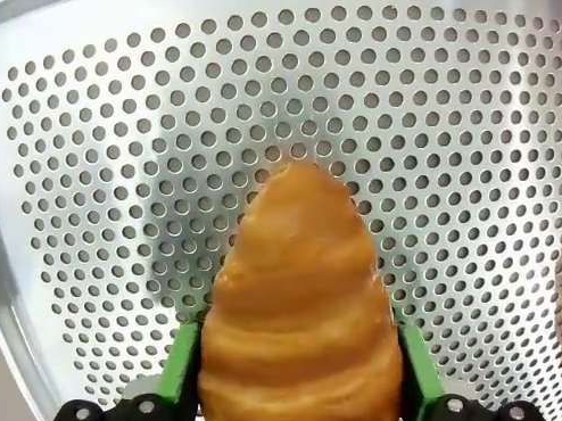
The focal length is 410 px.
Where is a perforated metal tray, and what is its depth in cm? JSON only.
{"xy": [476, 85], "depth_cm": 12.5}
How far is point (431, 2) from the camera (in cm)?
11.6
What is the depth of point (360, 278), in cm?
10.7
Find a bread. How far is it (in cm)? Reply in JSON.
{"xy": [302, 370], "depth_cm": 10.2}
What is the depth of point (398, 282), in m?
0.147
